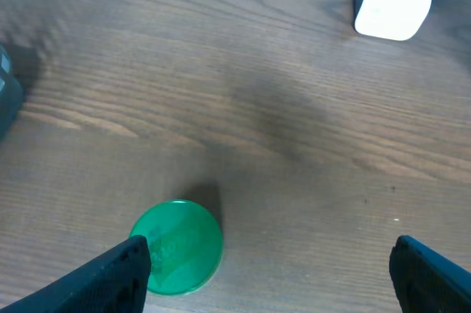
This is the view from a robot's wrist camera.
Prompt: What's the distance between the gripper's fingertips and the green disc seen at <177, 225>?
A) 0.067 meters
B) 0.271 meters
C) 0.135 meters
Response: C) 0.135 meters

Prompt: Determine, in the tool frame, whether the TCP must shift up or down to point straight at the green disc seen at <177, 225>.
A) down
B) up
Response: A) down

